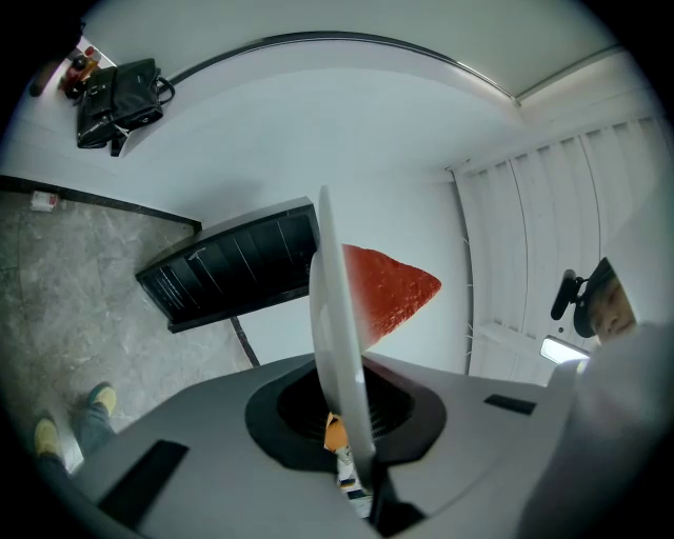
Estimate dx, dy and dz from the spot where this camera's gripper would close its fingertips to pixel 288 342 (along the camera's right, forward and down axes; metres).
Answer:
(-0.528, 1.336, 0.680)

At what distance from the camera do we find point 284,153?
773 millimetres

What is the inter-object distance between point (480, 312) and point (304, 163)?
2.662 meters

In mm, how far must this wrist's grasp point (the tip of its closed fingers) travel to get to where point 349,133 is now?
1045

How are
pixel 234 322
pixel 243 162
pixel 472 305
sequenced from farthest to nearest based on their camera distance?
pixel 472 305, pixel 234 322, pixel 243 162

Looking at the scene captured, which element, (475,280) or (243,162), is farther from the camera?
(475,280)

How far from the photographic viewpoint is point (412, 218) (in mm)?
1557

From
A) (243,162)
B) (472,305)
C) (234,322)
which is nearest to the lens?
(243,162)

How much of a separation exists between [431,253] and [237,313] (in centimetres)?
185.1

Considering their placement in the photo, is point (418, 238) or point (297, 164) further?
point (418, 238)

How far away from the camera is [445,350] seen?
1.852 m

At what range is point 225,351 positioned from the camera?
1117mm

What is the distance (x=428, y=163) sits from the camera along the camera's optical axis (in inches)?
53.91

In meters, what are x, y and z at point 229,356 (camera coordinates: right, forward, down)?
(-0.986, 1.131, 0.777)

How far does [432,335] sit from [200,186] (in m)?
2.633

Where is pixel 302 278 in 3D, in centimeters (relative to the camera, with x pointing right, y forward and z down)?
(-19.0, 78.5, 4.9)

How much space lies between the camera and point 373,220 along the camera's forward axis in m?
1.479

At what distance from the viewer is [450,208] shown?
1.642 m

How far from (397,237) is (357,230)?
1.415 feet

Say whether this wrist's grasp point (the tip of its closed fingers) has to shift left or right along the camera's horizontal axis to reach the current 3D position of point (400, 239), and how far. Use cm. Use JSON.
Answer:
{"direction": "right", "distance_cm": 60.8}

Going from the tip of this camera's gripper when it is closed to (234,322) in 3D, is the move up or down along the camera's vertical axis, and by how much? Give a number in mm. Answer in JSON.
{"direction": "down", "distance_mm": 469}

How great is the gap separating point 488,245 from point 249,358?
3.109m

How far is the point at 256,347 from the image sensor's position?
54.73 inches

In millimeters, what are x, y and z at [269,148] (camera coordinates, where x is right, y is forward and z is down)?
(-382, 690, -641)

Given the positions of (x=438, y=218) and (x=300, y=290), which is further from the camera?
(x=438, y=218)

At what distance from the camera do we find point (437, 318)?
1.752m

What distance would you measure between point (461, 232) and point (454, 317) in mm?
1123
